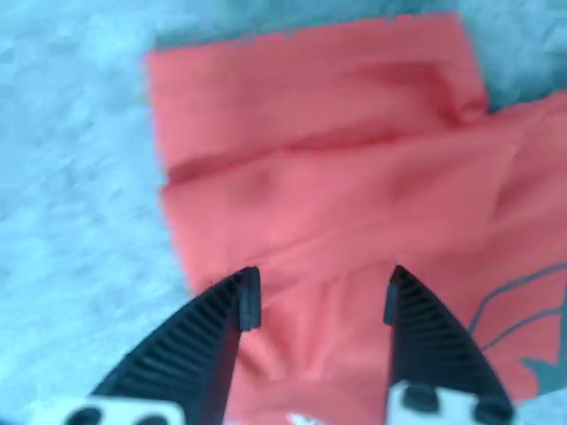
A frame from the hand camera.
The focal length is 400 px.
The spot at pixel (27,297) is how far from the camera?
About 177 mm from the camera.
The spot at pixel (137,258) is how far from the camera?
About 171 mm from the camera.
The spot at pixel (530,226) is how far from the camera?
About 167 mm from the camera.
The spot at pixel (97,269) is how far from the camera?
About 172 mm from the camera.
The spot at pixel (440,289) is how far from the camera?
About 166 mm from the camera.
The spot at pixel (545,225) is how far from the camera?
About 167 mm from the camera.
From the camera, how far is the spot at pixel (92,409)?
74 mm, roughly.
What is the distance between the spot at pixel (440,289) and the spot at pixel (530,226), measured point to point?
Approximately 45 mm.
